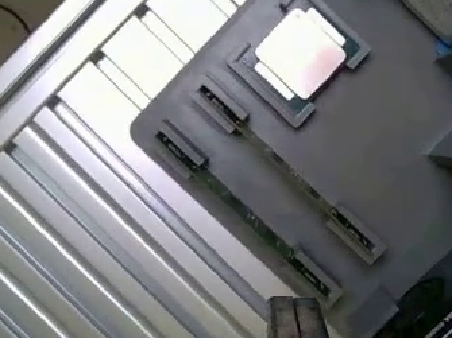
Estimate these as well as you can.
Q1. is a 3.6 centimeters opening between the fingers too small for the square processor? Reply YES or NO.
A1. YES

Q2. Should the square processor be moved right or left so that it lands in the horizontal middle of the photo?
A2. left

